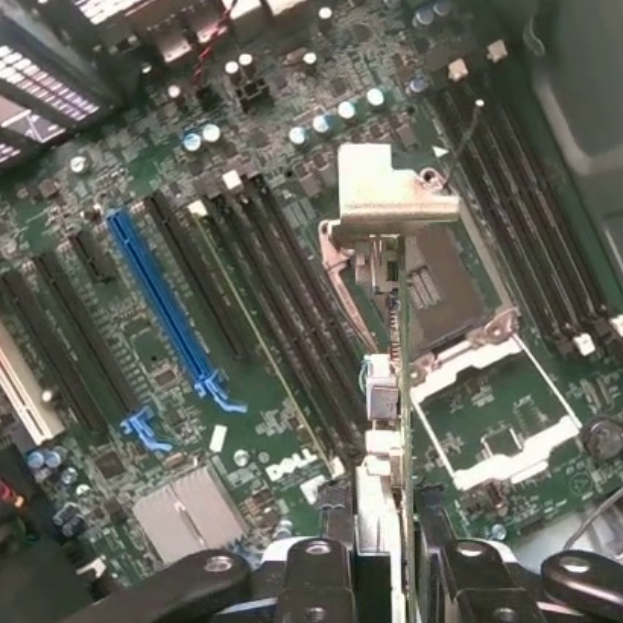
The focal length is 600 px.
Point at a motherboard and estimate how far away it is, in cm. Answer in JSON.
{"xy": [158, 325], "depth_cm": 29.8}
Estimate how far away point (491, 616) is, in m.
0.083
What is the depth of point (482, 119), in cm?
28.9
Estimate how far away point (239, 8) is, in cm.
25.6
